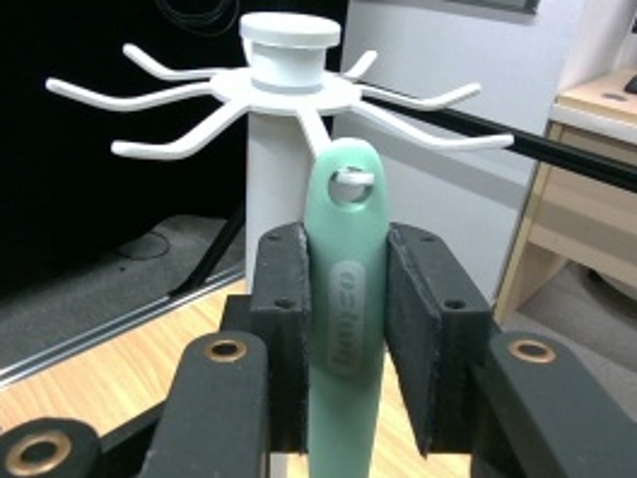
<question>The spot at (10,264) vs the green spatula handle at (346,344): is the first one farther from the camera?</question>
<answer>Yes.</answer>
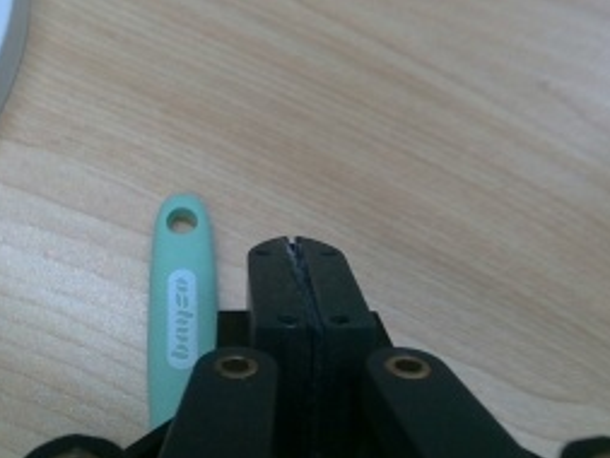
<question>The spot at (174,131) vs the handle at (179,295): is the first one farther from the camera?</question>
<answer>Yes.</answer>
